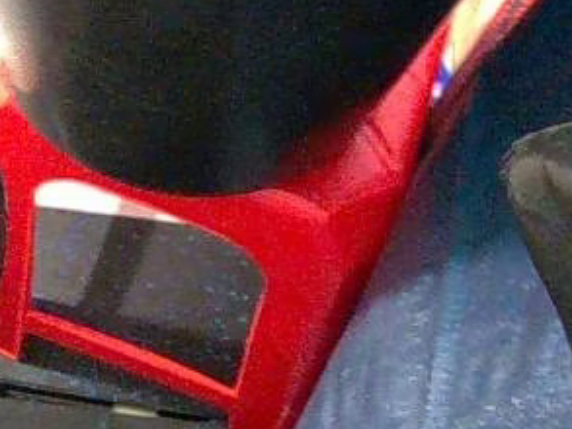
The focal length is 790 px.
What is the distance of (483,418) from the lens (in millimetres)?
234

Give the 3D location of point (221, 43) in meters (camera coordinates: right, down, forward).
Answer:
(-0.023, -0.059, 0.273)

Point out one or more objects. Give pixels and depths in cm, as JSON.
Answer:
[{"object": "red stool", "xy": [313, 217], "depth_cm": 41.0}]

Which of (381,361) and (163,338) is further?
(163,338)

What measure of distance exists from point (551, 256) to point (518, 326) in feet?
0.468

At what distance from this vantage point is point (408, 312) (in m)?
0.319

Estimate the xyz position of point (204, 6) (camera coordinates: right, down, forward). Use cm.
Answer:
(-2.7, -6.7, 25.5)

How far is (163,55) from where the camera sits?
0.285 meters

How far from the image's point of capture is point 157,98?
31.3cm

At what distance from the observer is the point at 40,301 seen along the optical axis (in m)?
0.816

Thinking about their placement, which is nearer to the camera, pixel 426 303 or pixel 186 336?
pixel 426 303

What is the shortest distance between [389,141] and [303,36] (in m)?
0.192

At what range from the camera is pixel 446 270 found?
11.82 inches

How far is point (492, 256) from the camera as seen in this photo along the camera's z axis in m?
0.266

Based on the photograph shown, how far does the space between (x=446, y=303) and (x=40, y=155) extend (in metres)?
0.260

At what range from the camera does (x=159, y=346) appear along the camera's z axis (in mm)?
800

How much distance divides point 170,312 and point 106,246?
107mm

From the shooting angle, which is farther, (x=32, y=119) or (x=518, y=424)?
(x=32, y=119)
